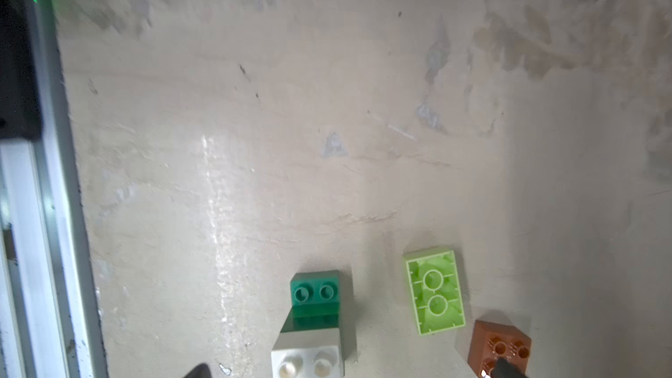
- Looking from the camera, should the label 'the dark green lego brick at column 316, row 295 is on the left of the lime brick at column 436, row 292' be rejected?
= no
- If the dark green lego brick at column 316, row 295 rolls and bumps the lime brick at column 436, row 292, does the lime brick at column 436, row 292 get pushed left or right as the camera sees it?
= right
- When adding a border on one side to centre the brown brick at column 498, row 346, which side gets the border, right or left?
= right
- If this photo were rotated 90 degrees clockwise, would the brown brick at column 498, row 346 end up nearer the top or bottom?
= bottom
